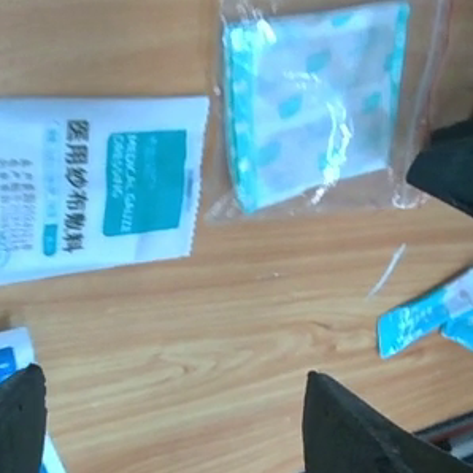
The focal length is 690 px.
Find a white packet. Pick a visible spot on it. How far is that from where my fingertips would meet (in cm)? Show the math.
Where the fingertips would meet: at (171, 385), depth: about 14.9 cm
White packet: at (49, 183), depth: about 21.6 cm
Ahead = object depth - fingertip depth = 21.6 - 14.9 = 6.7 cm
Right of the fingertips: about -3.9 cm
Down from the fingertips: about -5.6 cm
Distance = sqrt(ahead^2 + right^2 + down^2) = sqrt(6.7^2 + (-3.9)^2 + (-5.6)^2) = 9.6 cm
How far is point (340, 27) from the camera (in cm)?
25.8
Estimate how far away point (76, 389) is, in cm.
25.9
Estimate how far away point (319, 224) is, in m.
0.297
